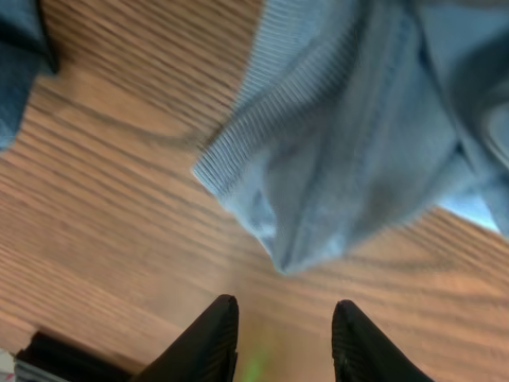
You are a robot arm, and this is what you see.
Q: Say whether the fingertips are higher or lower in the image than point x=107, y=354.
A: higher
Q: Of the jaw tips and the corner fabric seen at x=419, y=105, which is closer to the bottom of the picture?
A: the jaw tips
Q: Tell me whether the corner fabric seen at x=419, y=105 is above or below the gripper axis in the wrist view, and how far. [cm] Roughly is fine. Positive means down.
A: -5
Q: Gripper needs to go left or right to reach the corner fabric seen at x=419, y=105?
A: right
